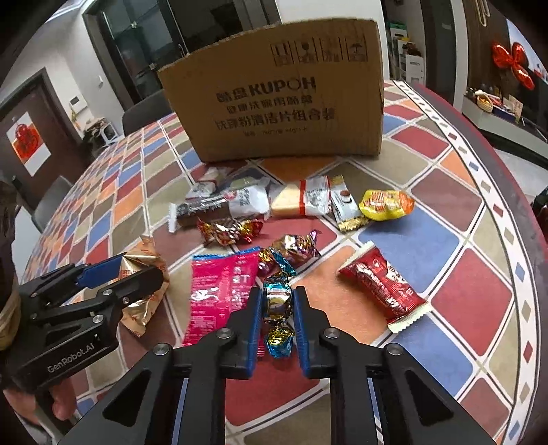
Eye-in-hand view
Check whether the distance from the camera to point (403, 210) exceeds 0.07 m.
yes
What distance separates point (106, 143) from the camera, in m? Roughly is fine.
about 1.43 m
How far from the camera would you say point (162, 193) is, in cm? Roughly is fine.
about 26 cm
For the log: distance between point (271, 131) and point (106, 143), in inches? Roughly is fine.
about 88 in
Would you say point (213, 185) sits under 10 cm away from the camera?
no
